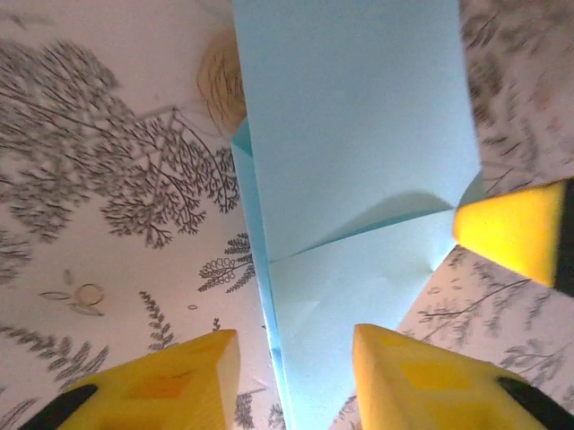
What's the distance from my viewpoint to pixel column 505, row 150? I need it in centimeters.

approximately 18.0 cm

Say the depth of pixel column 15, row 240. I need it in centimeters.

approximately 10.4 cm

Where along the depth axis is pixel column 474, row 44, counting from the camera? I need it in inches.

approximately 6.5 in

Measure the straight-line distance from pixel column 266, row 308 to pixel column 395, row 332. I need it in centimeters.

approximately 6.4 cm

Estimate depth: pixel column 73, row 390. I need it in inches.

approximately 2.5 in

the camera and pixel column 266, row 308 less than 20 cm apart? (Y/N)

Y

